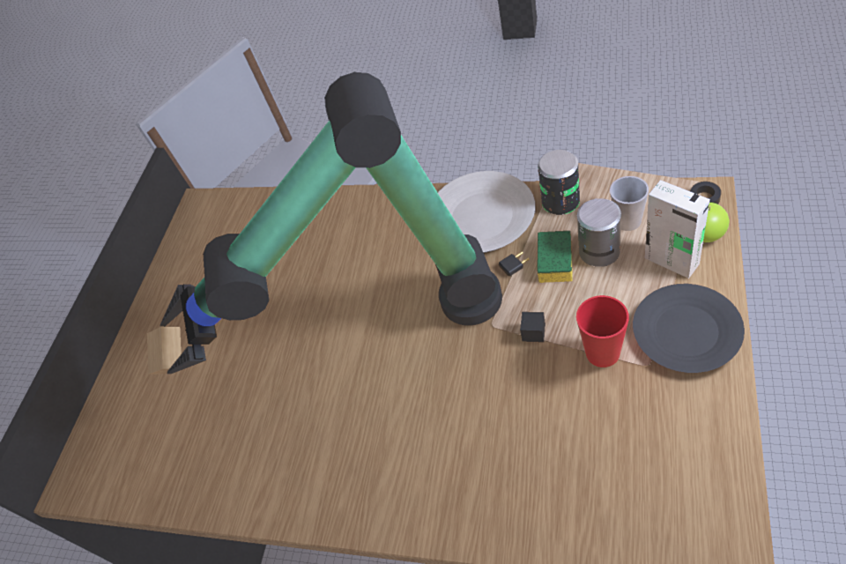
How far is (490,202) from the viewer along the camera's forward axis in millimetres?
1454

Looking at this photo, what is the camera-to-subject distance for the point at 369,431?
1.21 m

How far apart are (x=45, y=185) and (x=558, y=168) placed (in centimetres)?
284.1

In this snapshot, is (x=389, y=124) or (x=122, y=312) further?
(x=122, y=312)

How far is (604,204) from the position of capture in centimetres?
124.9

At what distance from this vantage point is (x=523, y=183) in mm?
1441

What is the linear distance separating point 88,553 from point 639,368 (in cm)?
183.9

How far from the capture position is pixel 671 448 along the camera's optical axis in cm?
108.8

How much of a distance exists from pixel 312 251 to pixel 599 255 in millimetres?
578

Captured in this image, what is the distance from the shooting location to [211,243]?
1040mm

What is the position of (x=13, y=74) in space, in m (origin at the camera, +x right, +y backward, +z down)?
(-2.268, -3.990, -1.150)

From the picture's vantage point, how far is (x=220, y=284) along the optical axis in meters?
0.99

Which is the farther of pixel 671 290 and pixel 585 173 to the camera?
pixel 585 173

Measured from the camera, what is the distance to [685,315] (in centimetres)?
120.9

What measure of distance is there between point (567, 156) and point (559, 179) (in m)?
0.05

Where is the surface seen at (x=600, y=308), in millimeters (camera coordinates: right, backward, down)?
(286, -1159, 43)

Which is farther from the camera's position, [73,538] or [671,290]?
[73,538]
